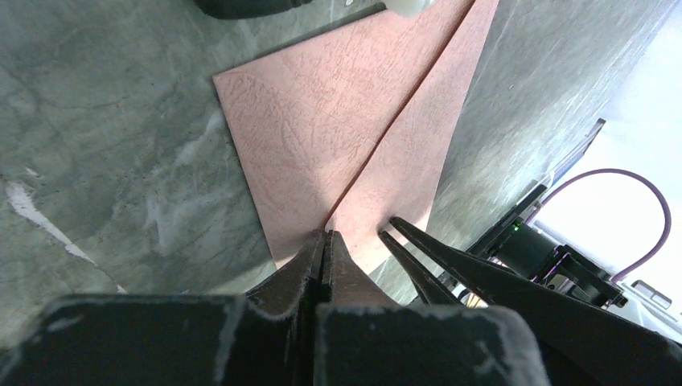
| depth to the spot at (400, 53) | 4.4 inches |
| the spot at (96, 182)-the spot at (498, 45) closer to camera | The spot at (96, 182) |
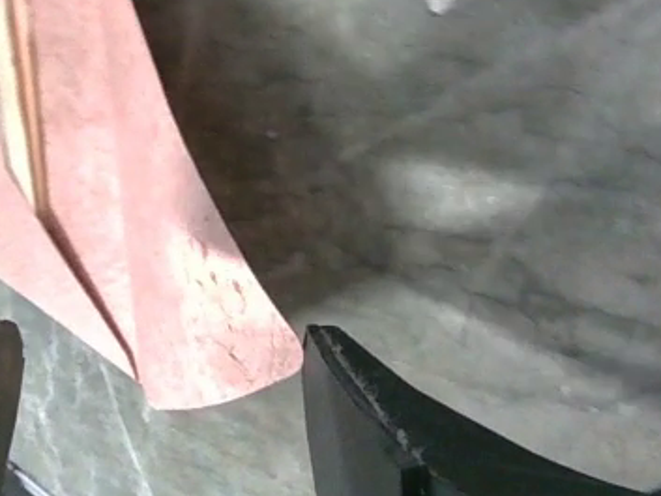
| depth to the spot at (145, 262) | 8.2 inches |
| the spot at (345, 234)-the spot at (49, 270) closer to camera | The spot at (345, 234) |
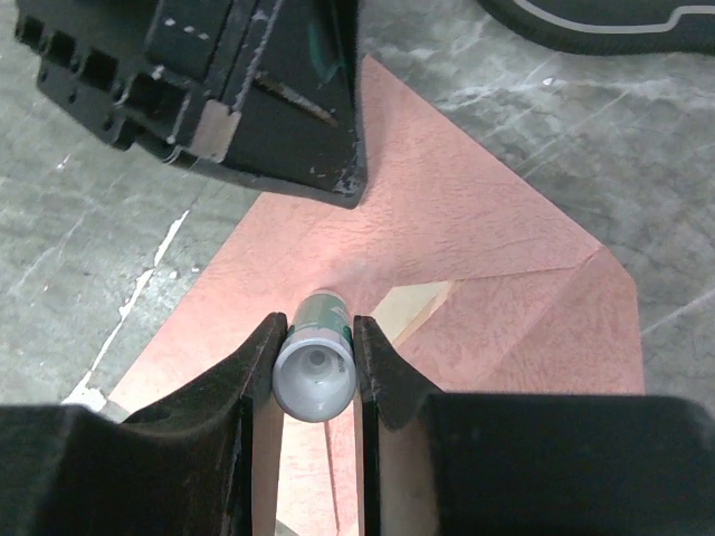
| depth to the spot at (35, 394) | 7.6 inches |
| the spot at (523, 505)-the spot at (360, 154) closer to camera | The spot at (523, 505) |
